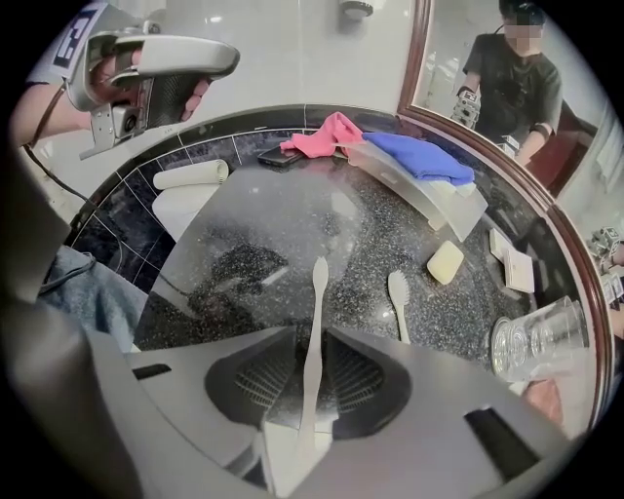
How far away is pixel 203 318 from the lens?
0.12 metres

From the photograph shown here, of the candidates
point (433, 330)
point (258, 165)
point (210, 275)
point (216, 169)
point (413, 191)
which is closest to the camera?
point (433, 330)

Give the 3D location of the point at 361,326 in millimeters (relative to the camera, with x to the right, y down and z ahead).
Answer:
(40, 62, 114)

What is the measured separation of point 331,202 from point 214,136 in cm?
49.7

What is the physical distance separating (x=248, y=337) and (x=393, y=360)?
82 millimetres

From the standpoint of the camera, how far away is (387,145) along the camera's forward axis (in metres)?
0.18

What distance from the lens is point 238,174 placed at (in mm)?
252

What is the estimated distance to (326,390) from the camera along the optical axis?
99 mm

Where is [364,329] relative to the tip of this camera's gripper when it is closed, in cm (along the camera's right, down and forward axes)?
(4.9, 1.2, 0.6)

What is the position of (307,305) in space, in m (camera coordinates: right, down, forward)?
(-0.006, 0.046, 0.125)

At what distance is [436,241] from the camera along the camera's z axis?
0.534 ft

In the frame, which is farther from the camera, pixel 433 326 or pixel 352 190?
pixel 352 190

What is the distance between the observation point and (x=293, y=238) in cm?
16.5

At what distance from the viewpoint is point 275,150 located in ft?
0.94

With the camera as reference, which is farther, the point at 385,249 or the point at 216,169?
the point at 216,169

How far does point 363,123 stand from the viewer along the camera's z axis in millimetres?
293

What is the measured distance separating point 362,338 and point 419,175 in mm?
186

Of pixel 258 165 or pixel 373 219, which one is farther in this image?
pixel 258 165

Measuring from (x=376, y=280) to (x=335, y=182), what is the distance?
6.73 inches

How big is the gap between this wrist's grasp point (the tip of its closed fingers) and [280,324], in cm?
2.4

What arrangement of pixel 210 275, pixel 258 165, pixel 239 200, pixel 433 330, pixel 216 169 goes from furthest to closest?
pixel 216 169
pixel 258 165
pixel 239 200
pixel 210 275
pixel 433 330

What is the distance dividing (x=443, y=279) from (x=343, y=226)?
0.410ft

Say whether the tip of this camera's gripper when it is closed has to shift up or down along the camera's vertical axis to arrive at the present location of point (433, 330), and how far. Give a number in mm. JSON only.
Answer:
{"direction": "down", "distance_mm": 20}

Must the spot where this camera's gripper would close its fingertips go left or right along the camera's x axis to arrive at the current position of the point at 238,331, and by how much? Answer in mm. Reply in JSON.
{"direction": "left", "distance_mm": 59}

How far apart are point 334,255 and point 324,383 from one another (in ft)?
0.40

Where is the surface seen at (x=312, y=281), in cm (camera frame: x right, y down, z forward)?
(-0.1, 2.6, 13.7)

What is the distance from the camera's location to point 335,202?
199mm
